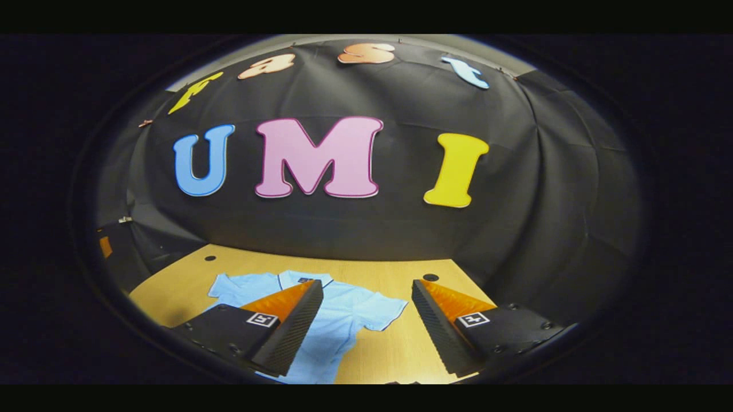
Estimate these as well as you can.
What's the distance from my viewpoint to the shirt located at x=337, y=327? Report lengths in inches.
12.7 inches
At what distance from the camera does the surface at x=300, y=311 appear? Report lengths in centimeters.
8.8 centimeters
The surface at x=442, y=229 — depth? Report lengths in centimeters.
60.0 centimeters
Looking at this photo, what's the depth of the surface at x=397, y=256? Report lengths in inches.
26.2 inches
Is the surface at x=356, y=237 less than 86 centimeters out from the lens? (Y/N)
Y
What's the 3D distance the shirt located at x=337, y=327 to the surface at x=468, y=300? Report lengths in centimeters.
34.7 centimeters
